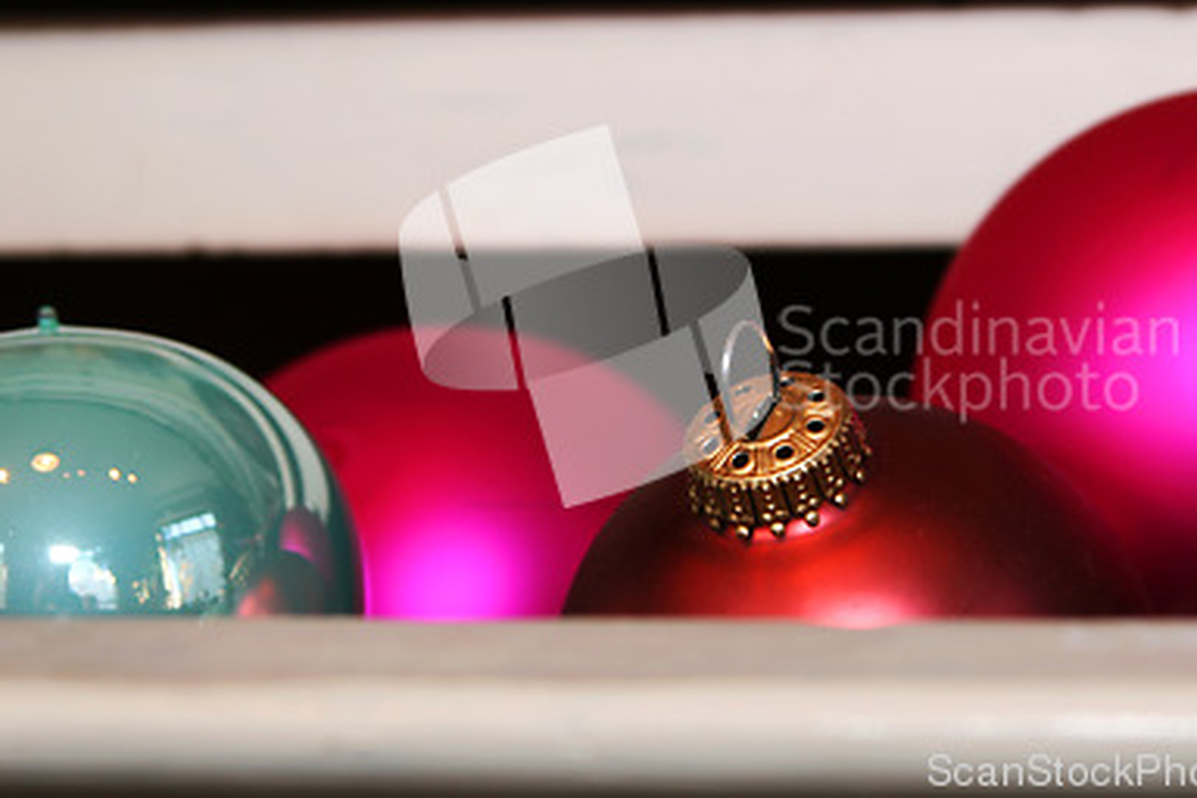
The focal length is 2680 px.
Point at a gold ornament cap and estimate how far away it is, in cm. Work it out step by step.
Location: (774, 456)
Edges: (690, 494), (858, 419)
Apparent size = √((858 - 690)² + (494 - 419)²) = 184 px
Actual size ≈ 2.0 cm
Distance = focal length · actual size / apparent size = 2680 · 2.0 / 184 = 29.1 cm
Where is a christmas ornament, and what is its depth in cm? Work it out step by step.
Location: (852, 525)
Edges: (609, 525), (1095, 531)
Apparent size = √((1095 - 609)² + (531 - 525)²) = 486 px
Actual size ≈ 5.2 cm
Distance = focal length · actual size / apparent size = 2680 · 5.2 / 486 = 28.7 cm
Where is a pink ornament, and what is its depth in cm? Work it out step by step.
Location: (447, 478)
Edges: (300, 360), (568, 581)
Apparent size = √((568 - 300)² + (581 - 360)²) = 347 px
Actual size ≈ 4.5 cm
Distance = focal length · actual size / apparent size = 2680 · 4.5 / 347 = 34.8 cm
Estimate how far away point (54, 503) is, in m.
0.28
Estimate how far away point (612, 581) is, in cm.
29.3
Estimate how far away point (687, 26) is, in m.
0.47
